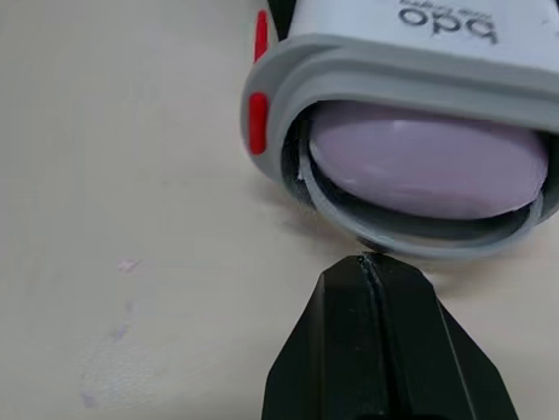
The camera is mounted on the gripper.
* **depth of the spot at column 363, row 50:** 9 centimetres
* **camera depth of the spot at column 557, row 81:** 9 centimetres
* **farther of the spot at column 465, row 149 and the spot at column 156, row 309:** the spot at column 156, row 309
